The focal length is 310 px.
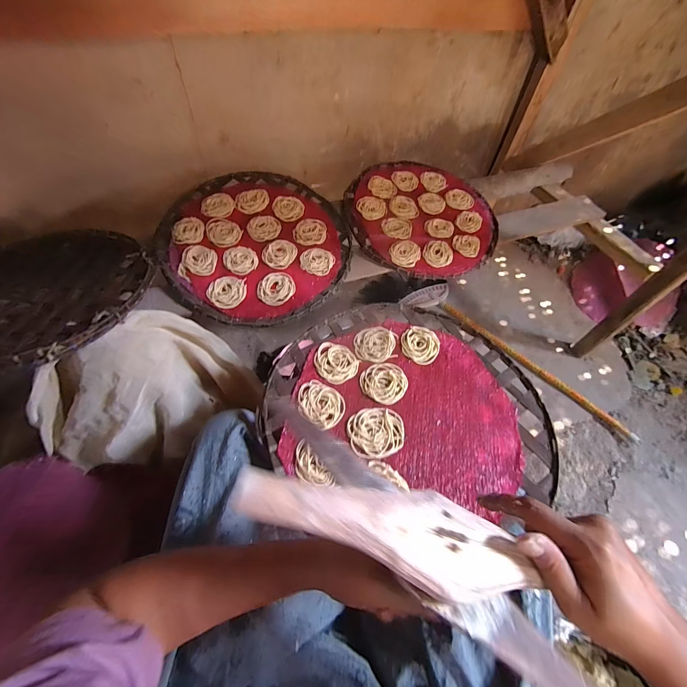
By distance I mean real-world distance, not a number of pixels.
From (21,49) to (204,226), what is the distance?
441 mm

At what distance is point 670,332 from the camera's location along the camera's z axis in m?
1.067

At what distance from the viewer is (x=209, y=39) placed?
2.173 ft

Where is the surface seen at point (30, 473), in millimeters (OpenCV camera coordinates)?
(-511, 213, 513)

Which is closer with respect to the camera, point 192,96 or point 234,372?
point 234,372

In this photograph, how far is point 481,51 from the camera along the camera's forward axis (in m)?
0.834

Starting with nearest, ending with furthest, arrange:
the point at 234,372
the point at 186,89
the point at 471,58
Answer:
the point at 234,372
the point at 186,89
the point at 471,58

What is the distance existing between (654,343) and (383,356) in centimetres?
113.6

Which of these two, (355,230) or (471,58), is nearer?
(355,230)

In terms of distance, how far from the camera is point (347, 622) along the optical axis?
0.439 metres

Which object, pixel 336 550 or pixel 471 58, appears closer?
pixel 336 550

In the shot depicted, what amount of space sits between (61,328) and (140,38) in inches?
23.87

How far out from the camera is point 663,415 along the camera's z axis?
93.2cm

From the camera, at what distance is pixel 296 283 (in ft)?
2.124

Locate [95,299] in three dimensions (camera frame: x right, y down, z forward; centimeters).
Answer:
(-41.5, -7.3, 52.7)

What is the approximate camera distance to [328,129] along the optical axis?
87.2 cm

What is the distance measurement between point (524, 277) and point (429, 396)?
3.344 feet

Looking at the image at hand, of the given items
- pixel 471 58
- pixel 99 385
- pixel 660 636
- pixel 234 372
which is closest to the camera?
pixel 660 636

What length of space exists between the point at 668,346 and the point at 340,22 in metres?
1.365

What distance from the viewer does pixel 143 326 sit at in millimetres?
509

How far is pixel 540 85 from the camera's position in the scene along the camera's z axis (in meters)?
0.898

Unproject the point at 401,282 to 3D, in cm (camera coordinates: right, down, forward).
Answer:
(21.3, -22.2, 114.3)

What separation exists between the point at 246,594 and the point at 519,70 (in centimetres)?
132.8
